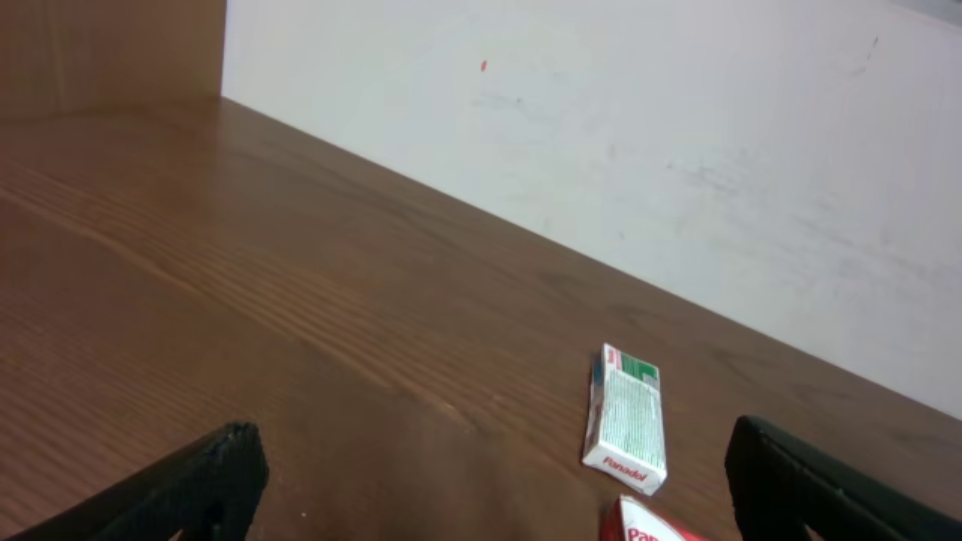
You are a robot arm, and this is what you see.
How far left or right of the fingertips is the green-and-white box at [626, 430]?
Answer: Maybe 3.8 in to the right.
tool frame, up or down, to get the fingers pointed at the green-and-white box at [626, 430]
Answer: Shift down.
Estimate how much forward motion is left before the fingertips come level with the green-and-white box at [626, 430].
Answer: Something like 6.9 in.
